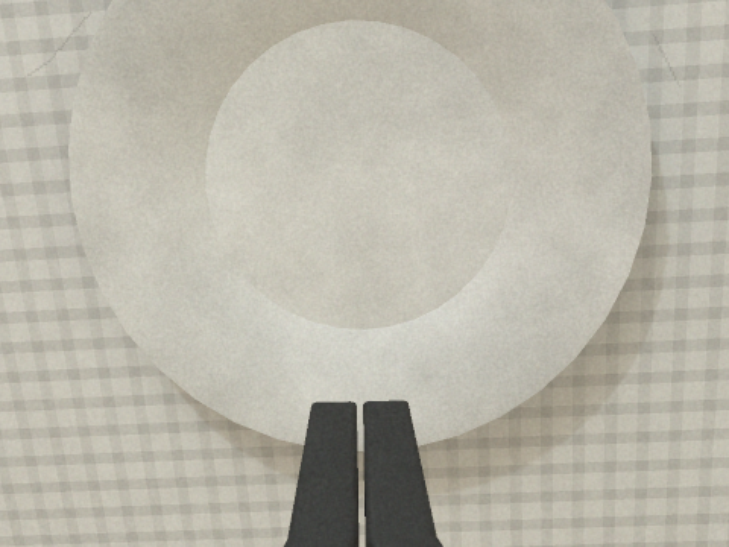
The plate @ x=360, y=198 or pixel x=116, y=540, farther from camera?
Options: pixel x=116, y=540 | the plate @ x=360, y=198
pixel x=116, y=540
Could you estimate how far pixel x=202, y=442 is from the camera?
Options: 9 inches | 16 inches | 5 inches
9 inches
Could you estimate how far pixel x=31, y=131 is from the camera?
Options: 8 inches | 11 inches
8 inches
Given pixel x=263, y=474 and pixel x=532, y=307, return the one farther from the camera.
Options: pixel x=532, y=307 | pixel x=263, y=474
pixel x=263, y=474
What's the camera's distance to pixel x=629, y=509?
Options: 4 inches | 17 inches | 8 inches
8 inches
